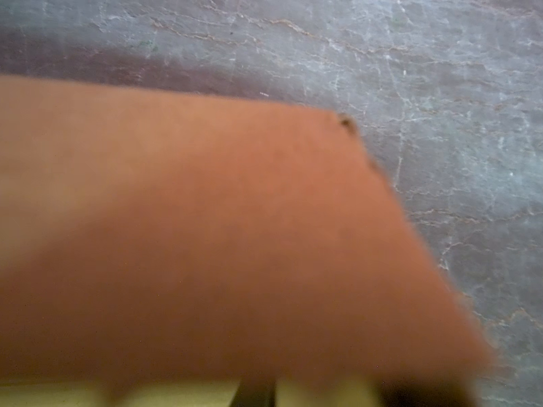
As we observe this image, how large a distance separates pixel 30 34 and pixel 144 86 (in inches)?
2.94

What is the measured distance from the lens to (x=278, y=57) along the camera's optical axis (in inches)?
6.41

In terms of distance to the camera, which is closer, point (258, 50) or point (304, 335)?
point (304, 335)

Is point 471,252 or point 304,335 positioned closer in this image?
point 304,335

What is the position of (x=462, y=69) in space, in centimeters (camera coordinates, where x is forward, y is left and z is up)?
(18.2, -15.7, 10.3)

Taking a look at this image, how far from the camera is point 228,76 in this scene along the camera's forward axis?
0.511 feet

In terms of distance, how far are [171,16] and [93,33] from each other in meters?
0.051

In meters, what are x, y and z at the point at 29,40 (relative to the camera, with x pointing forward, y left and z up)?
(0.143, 0.151, 0.095)

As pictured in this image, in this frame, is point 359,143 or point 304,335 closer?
point 304,335

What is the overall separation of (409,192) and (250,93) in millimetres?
129

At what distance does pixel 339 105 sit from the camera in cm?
16.3

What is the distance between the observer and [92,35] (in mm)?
149

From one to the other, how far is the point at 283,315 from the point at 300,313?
0.40 inches

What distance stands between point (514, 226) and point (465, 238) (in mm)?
44

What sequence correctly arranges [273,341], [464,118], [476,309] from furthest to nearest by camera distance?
[464,118]
[476,309]
[273,341]

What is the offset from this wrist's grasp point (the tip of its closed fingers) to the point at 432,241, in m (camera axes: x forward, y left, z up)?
(0.061, -0.110, 0.023)

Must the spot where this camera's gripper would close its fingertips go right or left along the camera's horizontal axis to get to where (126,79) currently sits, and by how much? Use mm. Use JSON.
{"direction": "left", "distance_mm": 94}

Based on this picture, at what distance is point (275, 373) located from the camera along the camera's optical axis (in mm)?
103

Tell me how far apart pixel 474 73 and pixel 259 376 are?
0.254m

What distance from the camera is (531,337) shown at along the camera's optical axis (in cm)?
15.5

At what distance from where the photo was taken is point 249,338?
0.137m

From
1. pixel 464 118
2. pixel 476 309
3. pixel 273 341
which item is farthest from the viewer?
pixel 464 118

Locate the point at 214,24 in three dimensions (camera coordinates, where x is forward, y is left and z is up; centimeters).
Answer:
(16.0, 4.0, 11.9)

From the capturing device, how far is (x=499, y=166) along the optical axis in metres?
0.172

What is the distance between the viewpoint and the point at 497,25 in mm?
193

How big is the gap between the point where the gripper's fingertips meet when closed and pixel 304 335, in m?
0.051

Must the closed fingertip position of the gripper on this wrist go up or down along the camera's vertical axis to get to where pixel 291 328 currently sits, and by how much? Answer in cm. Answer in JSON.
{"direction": "down", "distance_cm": 2.2}
